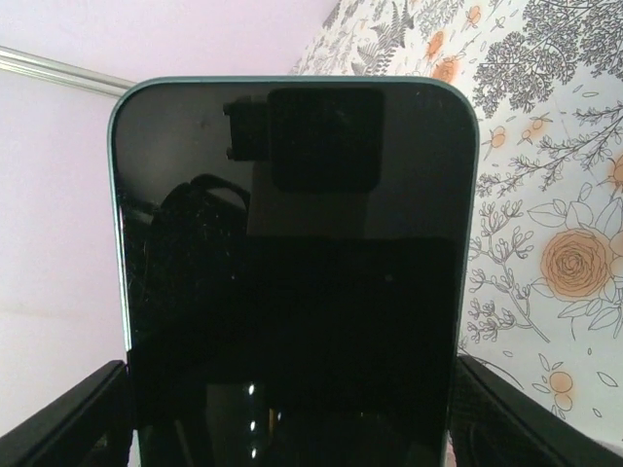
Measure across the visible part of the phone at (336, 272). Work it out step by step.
True size ≈ 7.7 cm
Edge pixels: (122, 272), (463, 272)
Size in the image = 463 - 122 = 341 px
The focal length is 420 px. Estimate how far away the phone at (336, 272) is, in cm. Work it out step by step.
Distance from the camera = focal length * true size / size in the image = 420 * 7.7 / 341 = 9.5 cm
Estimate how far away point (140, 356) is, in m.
0.09
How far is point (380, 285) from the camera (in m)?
0.09
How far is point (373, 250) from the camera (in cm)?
9.3
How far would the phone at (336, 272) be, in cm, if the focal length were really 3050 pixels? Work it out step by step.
Distance from the camera = focal length * true size / size in the image = 3050 * 7.7 / 341 = 68.9 cm
